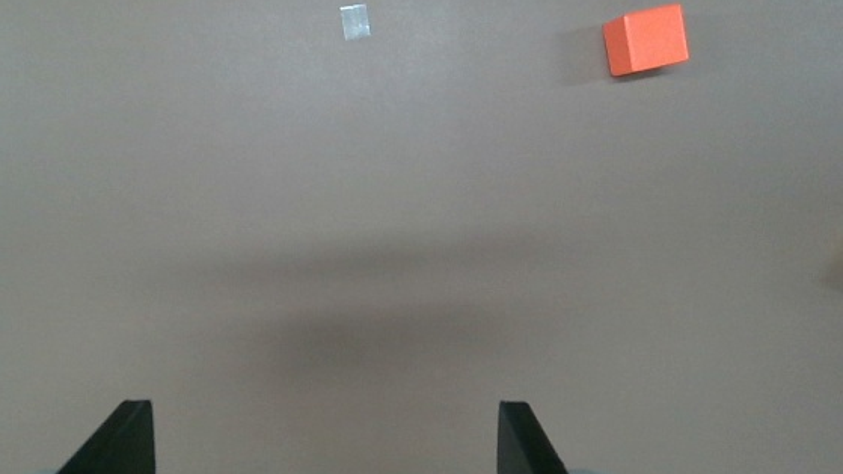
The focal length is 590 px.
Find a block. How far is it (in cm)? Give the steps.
Location: (647, 38)
Edge pixels: (640, 11), (652, 69)
Size in the image = sqrt((652 - 640)^2 + (69 - 11)^2) = 59 px
Actual size: about 5.0 cm
Depth = focal length * actual size / size in the image = 590 * 5.0 / 59 = 50.0 cm
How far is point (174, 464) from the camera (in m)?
0.590
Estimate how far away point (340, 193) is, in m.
0.557
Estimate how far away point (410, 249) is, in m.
0.562
